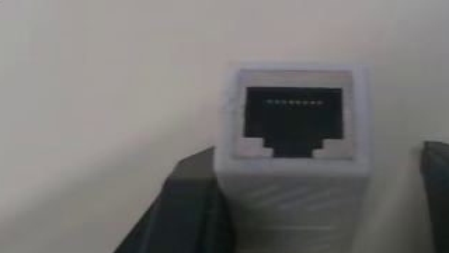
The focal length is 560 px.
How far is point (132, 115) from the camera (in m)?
0.113
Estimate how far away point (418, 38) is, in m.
0.120
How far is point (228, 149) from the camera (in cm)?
7.6
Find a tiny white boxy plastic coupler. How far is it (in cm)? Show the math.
Position in the image: (298, 160)
Endpoints: (215, 158), (369, 158)
Span in pixels = 369 − 215 = 154 px
Physical span ≈ 2.1 cm
Distance from the camera = focal length × physical span ÷ span in pixels = 560 × 2.1 ÷ 154 = 7.6 cm
